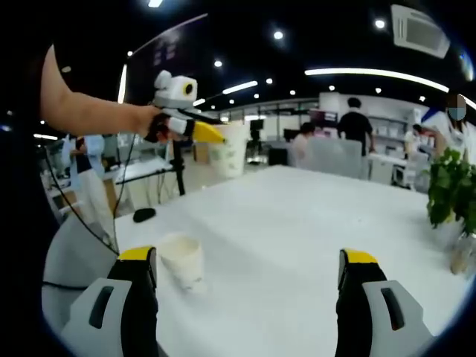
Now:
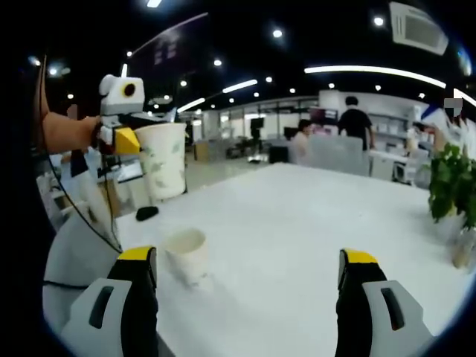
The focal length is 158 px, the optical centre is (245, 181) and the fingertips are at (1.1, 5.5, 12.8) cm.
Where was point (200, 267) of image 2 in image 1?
[194, 271]
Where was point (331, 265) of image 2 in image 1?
[330, 267]
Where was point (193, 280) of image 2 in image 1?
[187, 284]
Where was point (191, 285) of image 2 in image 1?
[185, 289]
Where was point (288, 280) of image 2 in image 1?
[285, 284]
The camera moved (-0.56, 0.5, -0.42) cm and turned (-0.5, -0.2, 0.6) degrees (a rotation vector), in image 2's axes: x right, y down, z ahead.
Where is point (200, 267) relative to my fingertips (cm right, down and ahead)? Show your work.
Match in image 1: (194, 271)
Lens distortion: too large to triangulate
Estimated depth ≈ 21.7 cm
Right of the camera ≈ -7.2 cm
Down from the camera ≈ 13.7 cm
Offset = (right, down, depth) − fingertips = (-7.2, 13.7, 21.7) − (1.1, 5.5, 12.8) = (-8.3, 8.2, 8.9) cm
Between the fingers? no
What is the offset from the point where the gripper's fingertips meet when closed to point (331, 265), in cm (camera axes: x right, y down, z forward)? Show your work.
Match in image 1: (330, 267)
Lens distortion: too large to triangulate
Estimated depth ≈ 26.6 cm
Right of the camera ≈ 18.3 cm
Down from the camera ≈ 18.2 cm
Offset = (right, down, depth) − fingertips = (18.3, 18.2, 26.6) − (1.1, 5.5, 12.8) = (17.2, 12.7, 13.8) cm
Between the fingers? no
